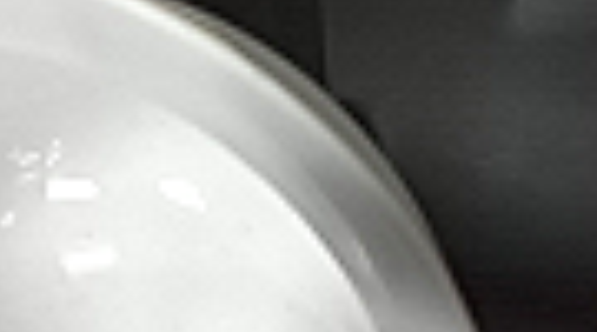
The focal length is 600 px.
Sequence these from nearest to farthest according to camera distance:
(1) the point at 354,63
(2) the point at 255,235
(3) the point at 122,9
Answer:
1. (3) the point at 122,9
2. (2) the point at 255,235
3. (1) the point at 354,63

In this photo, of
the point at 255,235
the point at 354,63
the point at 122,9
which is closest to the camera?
the point at 122,9

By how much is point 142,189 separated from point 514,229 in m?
0.286

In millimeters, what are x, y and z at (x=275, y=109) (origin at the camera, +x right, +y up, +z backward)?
(-4, 11, -111)

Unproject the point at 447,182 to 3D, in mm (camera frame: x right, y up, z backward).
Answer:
(99, -11, -400)

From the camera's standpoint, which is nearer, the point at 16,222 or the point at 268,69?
the point at 268,69

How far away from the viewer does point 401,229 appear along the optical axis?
0.386 ft

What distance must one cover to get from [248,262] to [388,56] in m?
0.298

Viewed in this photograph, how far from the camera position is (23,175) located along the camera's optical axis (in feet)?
0.522

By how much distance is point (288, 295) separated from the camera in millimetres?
148

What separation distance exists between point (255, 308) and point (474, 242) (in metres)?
0.266

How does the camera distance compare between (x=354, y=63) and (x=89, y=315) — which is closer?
(x=89, y=315)

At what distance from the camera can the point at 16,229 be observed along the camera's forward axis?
0.163 m

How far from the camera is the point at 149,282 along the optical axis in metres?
0.160

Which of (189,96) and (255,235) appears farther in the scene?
(255,235)

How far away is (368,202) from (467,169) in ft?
0.973

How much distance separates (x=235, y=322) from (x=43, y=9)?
8.7 cm

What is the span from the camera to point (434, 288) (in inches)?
4.67

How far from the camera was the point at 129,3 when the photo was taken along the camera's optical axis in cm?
10.8

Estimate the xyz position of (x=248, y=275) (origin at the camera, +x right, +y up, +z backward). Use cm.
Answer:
(-1.2, -2.7, -15.1)

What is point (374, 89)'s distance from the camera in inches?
16.64

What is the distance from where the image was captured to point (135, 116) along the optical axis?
146 mm

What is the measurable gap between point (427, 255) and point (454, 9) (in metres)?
0.320
